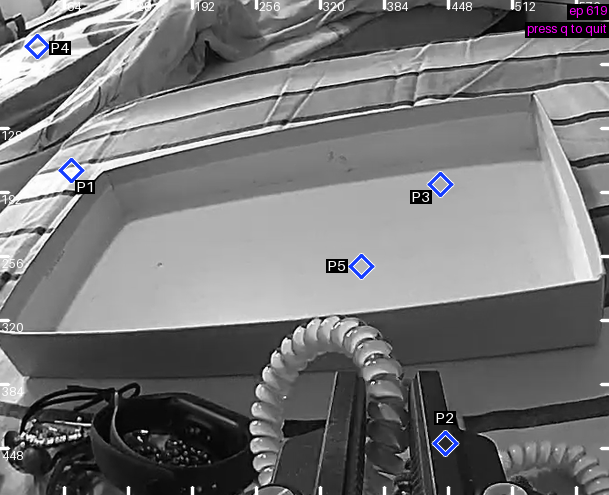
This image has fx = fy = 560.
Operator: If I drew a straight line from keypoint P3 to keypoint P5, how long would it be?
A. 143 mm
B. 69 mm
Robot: B. 69 mm
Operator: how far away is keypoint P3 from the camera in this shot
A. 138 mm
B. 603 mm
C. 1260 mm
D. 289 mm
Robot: D. 289 mm
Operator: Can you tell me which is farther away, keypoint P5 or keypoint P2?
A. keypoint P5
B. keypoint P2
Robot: A. keypoint P5
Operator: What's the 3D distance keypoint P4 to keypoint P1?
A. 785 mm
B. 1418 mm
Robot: B. 1418 mm
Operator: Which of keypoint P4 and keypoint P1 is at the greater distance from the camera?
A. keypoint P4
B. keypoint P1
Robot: A. keypoint P4
